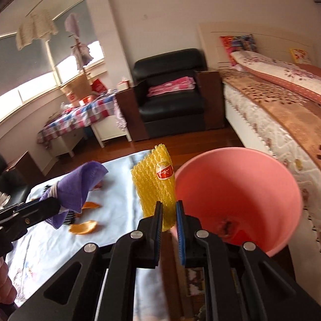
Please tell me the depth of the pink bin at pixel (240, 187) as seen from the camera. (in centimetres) It's about 31.7 centimetres away.
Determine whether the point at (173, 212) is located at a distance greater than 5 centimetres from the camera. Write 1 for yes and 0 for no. 1
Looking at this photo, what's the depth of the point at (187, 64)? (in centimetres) Depth: 141.4 centimetres.
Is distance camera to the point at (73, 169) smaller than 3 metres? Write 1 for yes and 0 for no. 1
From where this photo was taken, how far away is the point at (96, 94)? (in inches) Around 68.0 inches.
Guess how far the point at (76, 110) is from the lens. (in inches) Roughly 55.0 inches.
